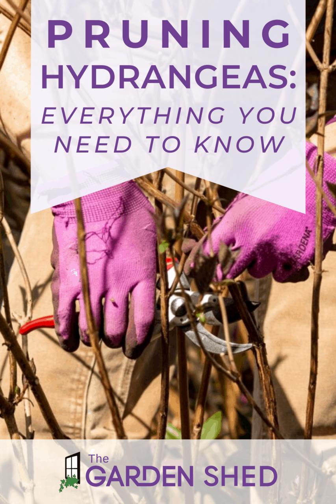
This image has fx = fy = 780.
depth of the pink gardening glove at x=106, y=268 (cm) = 67.5
the pruning shears depth from viewpoint (cm) = 67.3
measured depth of the red shear handle at x=37, y=324 (cm) = 70.0
closer: the shear blade at x=213, y=340 or the spot at pixel x=293, y=421 = shear blade at x=213, y=340
lens-to-spot at pixel x=95, y=391 distance (cm) = 92.2
